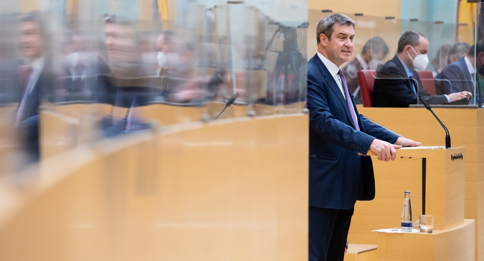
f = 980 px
Q1. What's the distance between the dark suit jacket at pixel 338,143 and the plastic water bottle at pixel 406,213? Tell me briefly.
A1. Roughly 2.1ft in a straight line.

Q2. Distance of the plastic water bottle at pixel 406,213 from the lens? Tell me briefly.
A2. Estimated at 15.8ft.

Q3. Decide: the plastic water bottle at pixel 406,213 or the dark suit jacket at pixel 338,143, larger in actual size. Tell me briefly.
A3. In real life, the dark suit jacket.

Q4. How far off is the black microphone at pixel 442,125 from whoever took this picture? Tell me briefly.
A4. Somewhere near 15.8ft.

